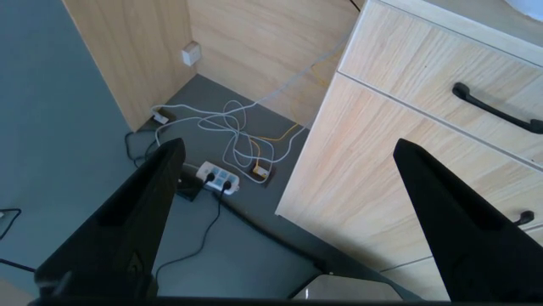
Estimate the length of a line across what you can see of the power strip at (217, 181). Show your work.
Actual size ≈ 7.9 cm
Endpoints: (214, 188), (223, 169)
Apparent size = √((223 − 214)² + (188 − 169)²) = 21 px
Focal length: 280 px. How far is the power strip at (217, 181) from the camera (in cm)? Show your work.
Distance from the camera = focal length × actual size / apparent size = 280 × 7.9 / 21 = 105.3 cm
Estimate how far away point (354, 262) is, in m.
0.99
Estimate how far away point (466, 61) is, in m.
0.35
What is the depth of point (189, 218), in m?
0.99
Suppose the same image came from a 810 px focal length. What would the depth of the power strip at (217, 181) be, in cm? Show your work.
Distance from the camera = focal length × actual size / apparent size = 810 × 7.9 / 21 = 304.7 cm
